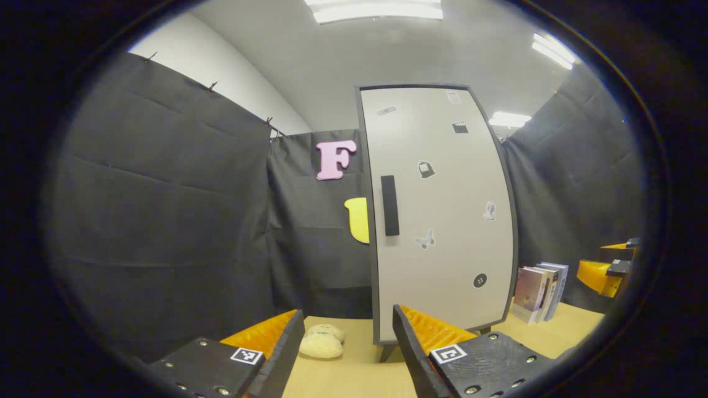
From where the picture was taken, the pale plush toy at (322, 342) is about 0.559 metres away.
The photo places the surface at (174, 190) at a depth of 0.655 metres.
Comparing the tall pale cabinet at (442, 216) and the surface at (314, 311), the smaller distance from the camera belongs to the tall pale cabinet at (442, 216).
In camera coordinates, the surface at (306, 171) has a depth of 1.547 metres.
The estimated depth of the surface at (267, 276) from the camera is 1.135 metres.
